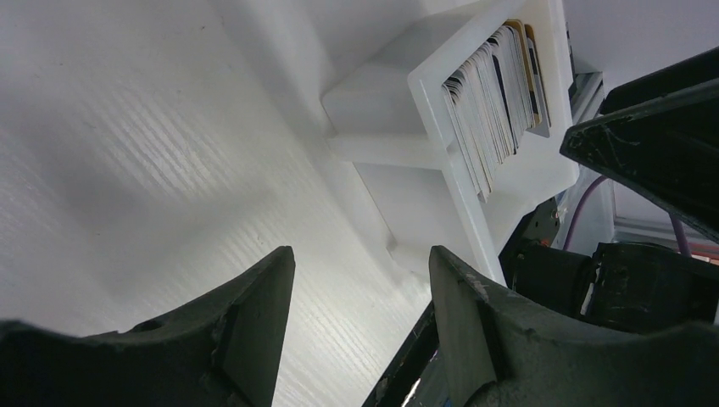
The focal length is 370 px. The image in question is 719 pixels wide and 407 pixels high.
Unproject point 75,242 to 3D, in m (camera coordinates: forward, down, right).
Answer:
(0.130, 0.013, -0.104)

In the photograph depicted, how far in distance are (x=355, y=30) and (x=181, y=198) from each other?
12.7cm

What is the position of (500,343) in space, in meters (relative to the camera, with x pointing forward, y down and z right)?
(0.071, 0.027, 0.026)

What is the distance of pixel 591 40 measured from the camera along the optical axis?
1.497ft

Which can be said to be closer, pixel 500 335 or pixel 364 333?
pixel 500 335

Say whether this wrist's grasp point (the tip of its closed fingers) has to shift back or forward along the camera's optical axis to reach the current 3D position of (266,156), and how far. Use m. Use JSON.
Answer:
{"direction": "forward", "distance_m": 0.027}

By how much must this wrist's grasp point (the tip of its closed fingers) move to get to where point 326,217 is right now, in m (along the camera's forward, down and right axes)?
(0.057, -0.011, -0.020)

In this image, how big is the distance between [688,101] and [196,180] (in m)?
0.180

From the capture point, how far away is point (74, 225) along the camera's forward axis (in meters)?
0.129

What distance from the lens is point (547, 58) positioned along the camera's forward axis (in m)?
0.194

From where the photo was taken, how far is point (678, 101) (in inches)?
4.53

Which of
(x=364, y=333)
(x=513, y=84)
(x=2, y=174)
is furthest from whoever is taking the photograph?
(x=364, y=333)

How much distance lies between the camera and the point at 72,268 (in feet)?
0.428

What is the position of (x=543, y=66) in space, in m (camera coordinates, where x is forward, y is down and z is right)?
(0.196, -0.074, 0.096)

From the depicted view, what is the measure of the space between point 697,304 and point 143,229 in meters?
0.341

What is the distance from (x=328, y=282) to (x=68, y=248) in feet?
0.406

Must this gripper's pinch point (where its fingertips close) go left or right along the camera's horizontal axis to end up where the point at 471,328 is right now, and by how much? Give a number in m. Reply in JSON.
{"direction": "right", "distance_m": 0.028}

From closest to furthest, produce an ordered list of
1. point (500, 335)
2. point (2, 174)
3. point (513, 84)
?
point (500, 335) → point (2, 174) → point (513, 84)

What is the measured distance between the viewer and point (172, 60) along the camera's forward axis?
5.62 inches

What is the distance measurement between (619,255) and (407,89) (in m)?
0.250

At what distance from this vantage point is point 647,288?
0.872 feet

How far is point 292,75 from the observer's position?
179 millimetres

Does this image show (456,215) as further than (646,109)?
Yes

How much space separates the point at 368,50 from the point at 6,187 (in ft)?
0.561

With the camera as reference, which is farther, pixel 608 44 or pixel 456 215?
pixel 608 44

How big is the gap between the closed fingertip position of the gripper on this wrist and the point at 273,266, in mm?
44

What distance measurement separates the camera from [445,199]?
174 mm
